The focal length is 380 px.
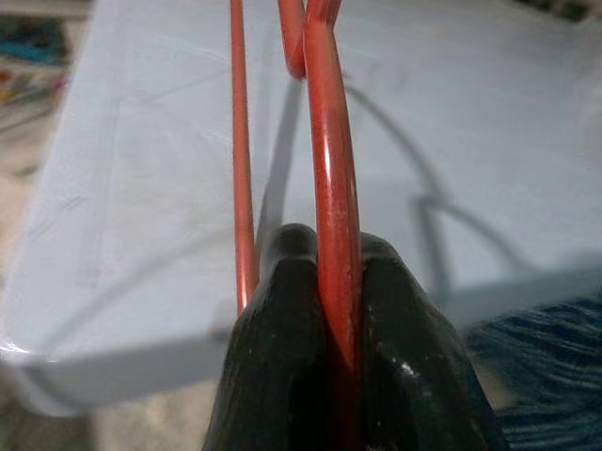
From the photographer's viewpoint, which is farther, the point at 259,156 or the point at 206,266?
the point at 259,156

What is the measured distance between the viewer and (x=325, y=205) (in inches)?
2.71

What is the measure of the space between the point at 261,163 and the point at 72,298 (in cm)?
11.9

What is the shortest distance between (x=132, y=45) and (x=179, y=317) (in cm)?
28.5

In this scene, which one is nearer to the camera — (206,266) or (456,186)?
(206,266)

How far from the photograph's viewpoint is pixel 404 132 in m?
0.28

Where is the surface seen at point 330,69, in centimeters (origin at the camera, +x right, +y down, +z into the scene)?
(0.6, -3.3, 8.2)

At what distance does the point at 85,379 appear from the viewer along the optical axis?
0.476ft

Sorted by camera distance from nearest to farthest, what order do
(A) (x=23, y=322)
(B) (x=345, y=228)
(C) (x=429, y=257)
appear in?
(B) (x=345, y=228) → (A) (x=23, y=322) → (C) (x=429, y=257)

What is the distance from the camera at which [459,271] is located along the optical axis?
7.33 inches

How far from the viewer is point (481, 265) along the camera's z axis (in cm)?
19.1

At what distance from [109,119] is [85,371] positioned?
0.16 meters

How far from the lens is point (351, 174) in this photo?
0.07m

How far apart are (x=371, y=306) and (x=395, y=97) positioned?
0.29 m

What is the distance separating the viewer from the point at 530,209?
232 millimetres

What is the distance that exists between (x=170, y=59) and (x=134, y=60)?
1.13 inches

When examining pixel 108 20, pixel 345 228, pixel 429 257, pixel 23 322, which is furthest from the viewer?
pixel 108 20

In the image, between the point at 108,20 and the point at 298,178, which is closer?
the point at 298,178

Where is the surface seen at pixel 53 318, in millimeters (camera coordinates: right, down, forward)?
(-90, 34, 137)

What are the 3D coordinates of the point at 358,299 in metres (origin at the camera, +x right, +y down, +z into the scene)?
(0.009, 0.013, 0.065)

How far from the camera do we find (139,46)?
0.33 m

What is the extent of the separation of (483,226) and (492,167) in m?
0.07

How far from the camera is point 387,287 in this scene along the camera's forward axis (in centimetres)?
6.5
